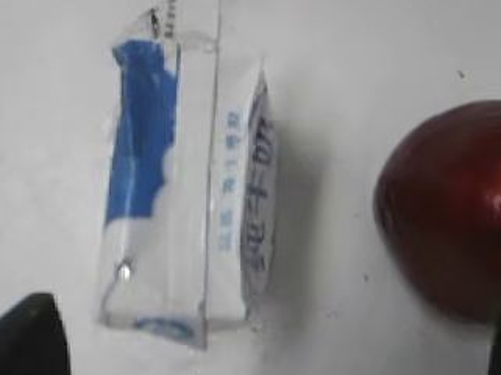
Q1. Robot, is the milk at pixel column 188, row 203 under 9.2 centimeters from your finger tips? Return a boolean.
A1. true

